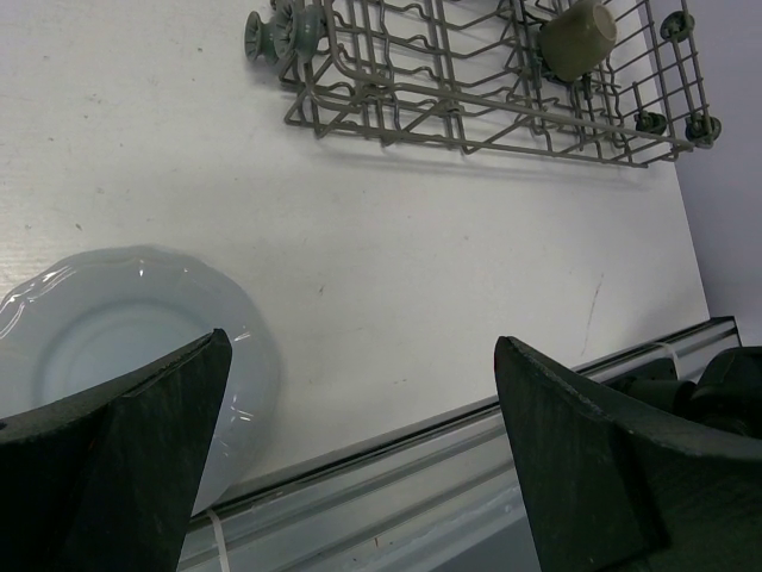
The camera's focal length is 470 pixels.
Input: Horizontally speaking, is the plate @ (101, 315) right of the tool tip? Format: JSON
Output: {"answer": false}
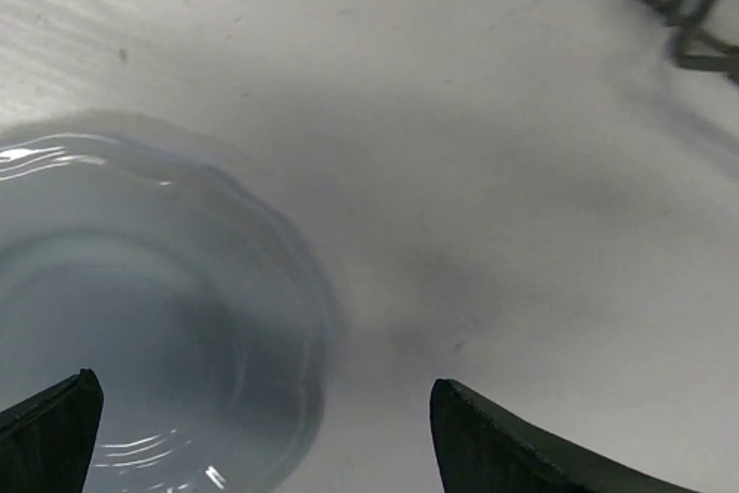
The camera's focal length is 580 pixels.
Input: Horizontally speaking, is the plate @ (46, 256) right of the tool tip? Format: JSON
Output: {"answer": false}
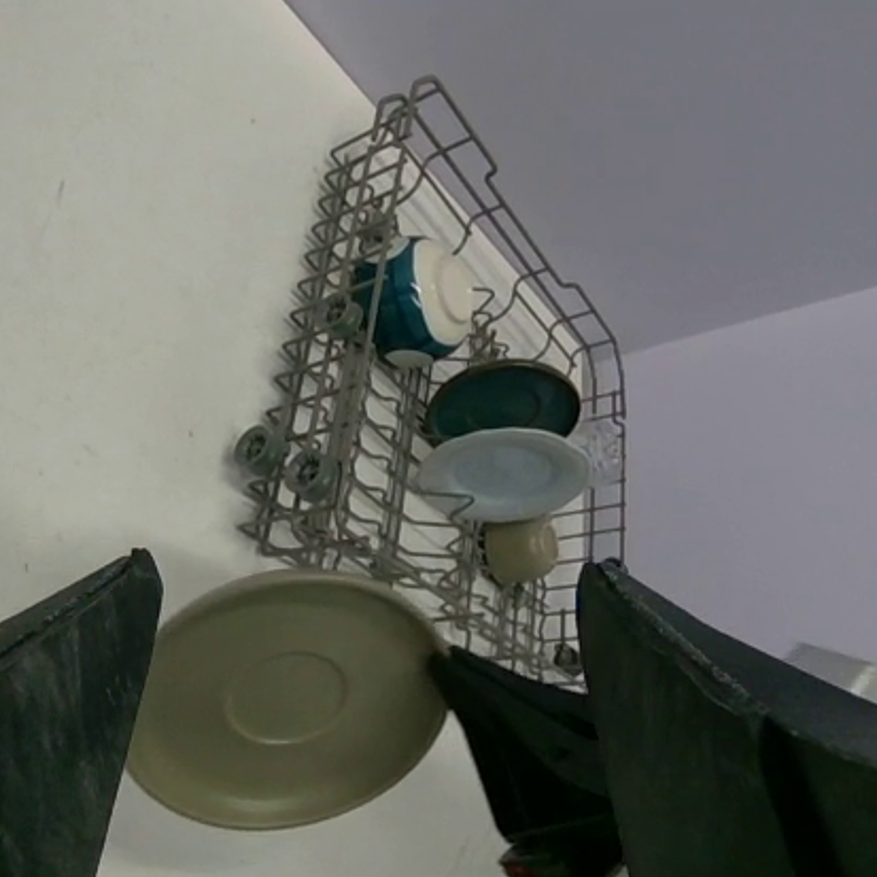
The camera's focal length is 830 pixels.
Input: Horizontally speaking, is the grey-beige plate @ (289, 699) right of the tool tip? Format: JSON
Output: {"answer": false}
